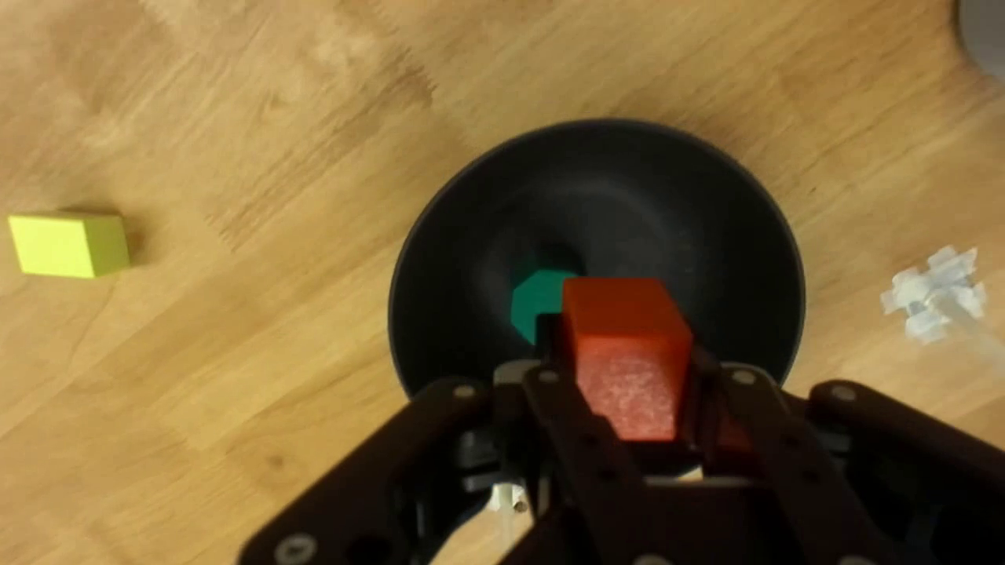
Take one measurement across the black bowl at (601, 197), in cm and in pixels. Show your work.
True size ≈ 15.5 cm
Edge pixels: (398, 261), (796, 247)
Size in the image = sqrt((796 - 398)^2 + (261 - 247)^2) = 398 px
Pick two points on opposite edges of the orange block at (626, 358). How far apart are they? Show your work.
True size ≈ 2.9 cm
Edge pixels: (573, 357), (688, 360)
Size in the image = sqrt((688 - 573)^2 + (360 - 357)^2) = 115 px
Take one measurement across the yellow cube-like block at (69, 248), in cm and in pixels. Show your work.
True size ≈ 3.1 cm
Edge pixels: (69, 213), (69, 276)
Size in the image = 276 - 213 = 63 px
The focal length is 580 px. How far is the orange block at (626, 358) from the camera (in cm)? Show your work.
Depth = focal length * true size / size in the image = 580 * 2.9 / 115 = 14.6 cm
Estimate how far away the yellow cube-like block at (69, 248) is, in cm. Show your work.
Depth = focal length * true size / size in the image = 580 * 3.1 / 63 = 28.5 cm
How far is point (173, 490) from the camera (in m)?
0.361
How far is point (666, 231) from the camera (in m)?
0.286
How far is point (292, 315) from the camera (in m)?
0.312
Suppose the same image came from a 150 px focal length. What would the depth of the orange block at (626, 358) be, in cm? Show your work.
Depth = focal length * true size / size in the image = 150 * 2.9 / 115 = 3.8 cm
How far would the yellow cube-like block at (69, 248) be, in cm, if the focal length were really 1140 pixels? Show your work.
Depth = focal length * true size / size in the image = 1140 * 3.1 / 63 = 56.1 cm
